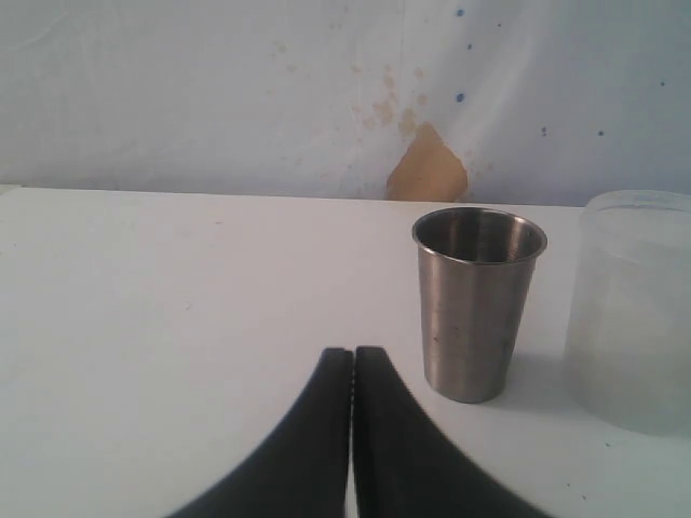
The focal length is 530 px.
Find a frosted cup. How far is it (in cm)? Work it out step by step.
Position in the image: (627, 358)
Endpoints: (627, 191), (627, 427)
Size in pixels = 427 - 191 = 236 px
Actual size ≈ 16.3 cm
Depth = focal length · actual size / size in pixels = 530 · 16.3 / 236 = 36.6 cm
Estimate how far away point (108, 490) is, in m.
0.322
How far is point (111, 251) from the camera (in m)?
0.603
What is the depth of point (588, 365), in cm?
36.7
